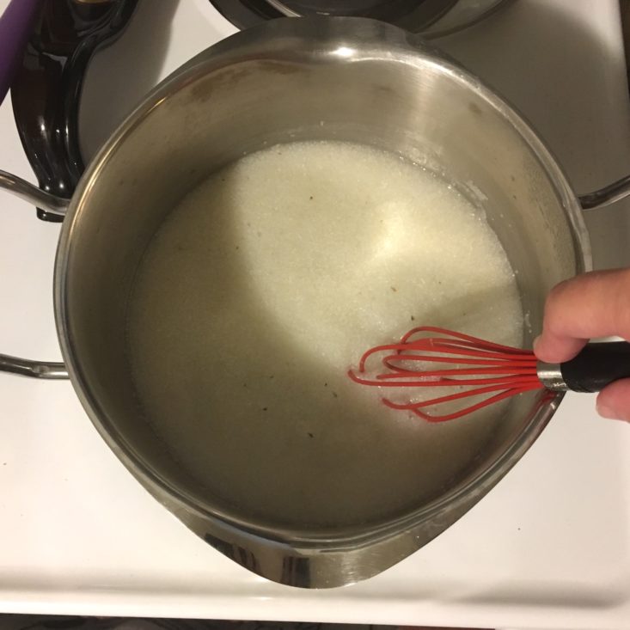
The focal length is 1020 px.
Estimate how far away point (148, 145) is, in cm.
49.7
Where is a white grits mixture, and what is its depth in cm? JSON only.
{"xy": [303, 327], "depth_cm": 54.6}
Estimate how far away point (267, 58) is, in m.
0.493
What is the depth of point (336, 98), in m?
0.530
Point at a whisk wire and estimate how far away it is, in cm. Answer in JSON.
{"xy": [467, 374], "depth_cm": 50.4}
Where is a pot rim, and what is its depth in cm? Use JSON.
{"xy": [226, 60], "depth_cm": 48.4}
